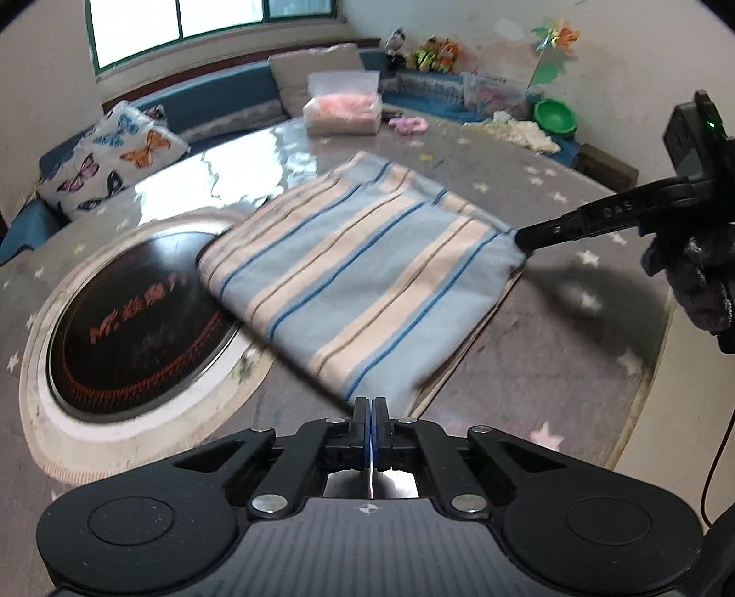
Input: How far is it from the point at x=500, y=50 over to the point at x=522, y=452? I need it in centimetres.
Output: 230.0 centimetres
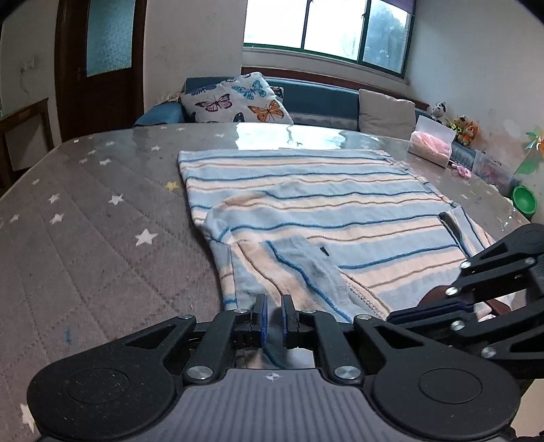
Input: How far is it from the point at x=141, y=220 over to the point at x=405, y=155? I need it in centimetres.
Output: 60.2 centimetres
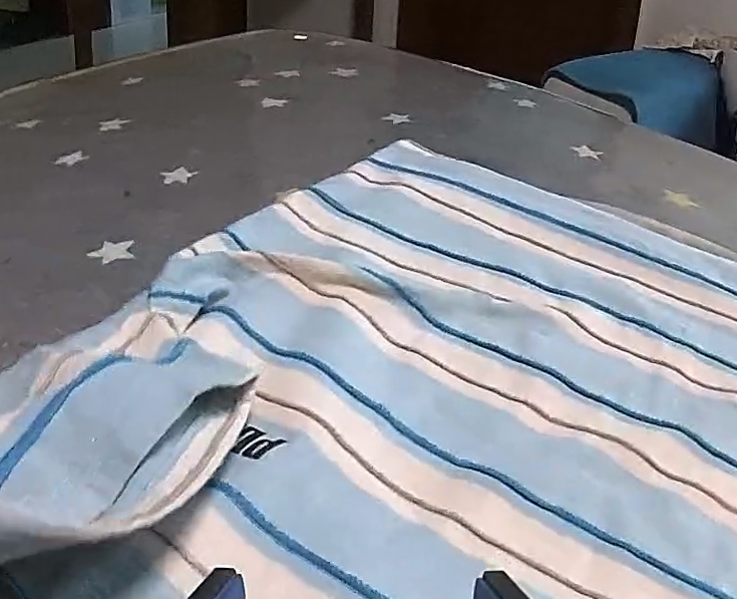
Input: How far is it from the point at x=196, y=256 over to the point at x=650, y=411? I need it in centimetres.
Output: 20.2 centimetres
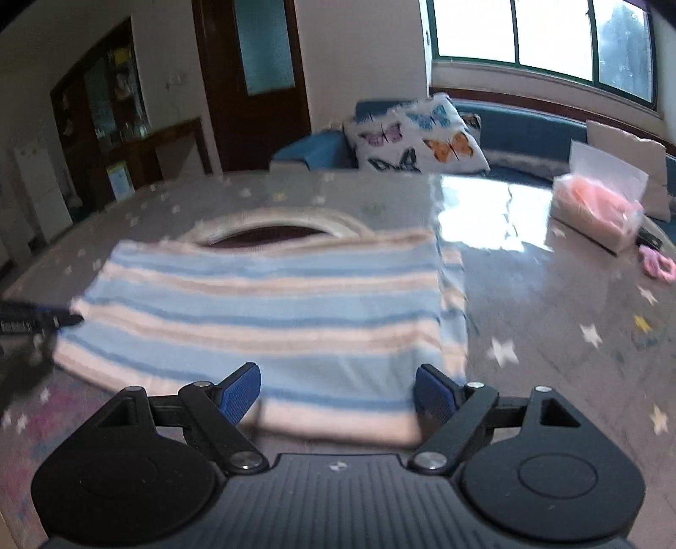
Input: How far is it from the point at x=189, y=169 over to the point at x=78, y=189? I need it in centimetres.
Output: 266.0 centimetres
